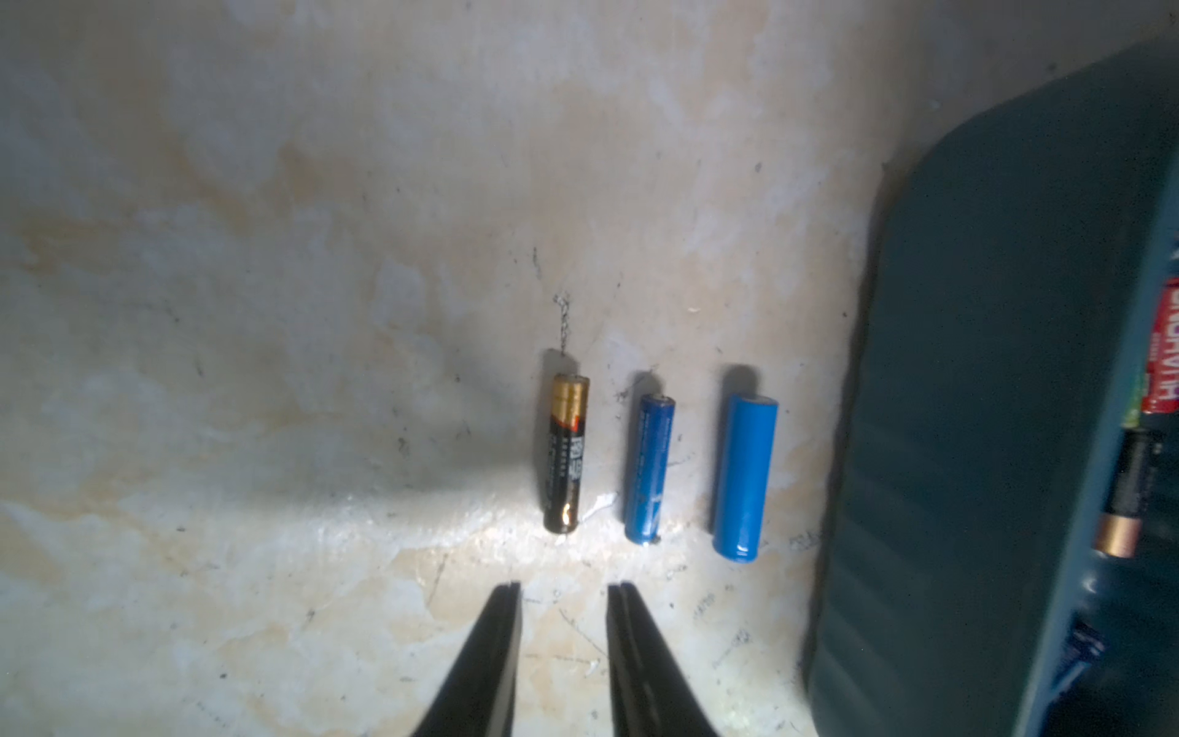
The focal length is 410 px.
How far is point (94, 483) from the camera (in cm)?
10.2
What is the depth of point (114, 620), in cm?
10.8
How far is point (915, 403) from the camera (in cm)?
11.3
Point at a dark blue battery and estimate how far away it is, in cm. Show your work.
Position in the image: (657, 408)
Endpoints: (639, 543), (658, 394)
Apparent span = √((658 − 639)² + (543 − 394)²) = 150 px
Physical span ≈ 4.3 cm
Distance from the camera = focal length × physical span ÷ apparent span = 410 × 4.3 ÷ 150 = 11.8 cm
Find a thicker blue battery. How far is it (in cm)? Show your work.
Position in the image: (743, 482)
Endpoints: (732, 560), (755, 396)
Apparent span = √((755 − 732)² + (560 − 396)²) = 166 px
Physical span ≈ 4.9 cm
Distance from the camera = focal length × physical span ÷ apparent span = 410 × 4.9 ÷ 166 = 12.1 cm
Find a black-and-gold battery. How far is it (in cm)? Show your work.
Position in the image: (571, 387)
Endpoints: (558, 533), (571, 375)
Apparent span = √((571 − 558)² + (533 − 375)²) = 159 px
Physical span ≈ 4.3 cm
Distance from the camera = focal length × physical span ÷ apparent span = 410 × 4.3 ÷ 159 = 11.1 cm
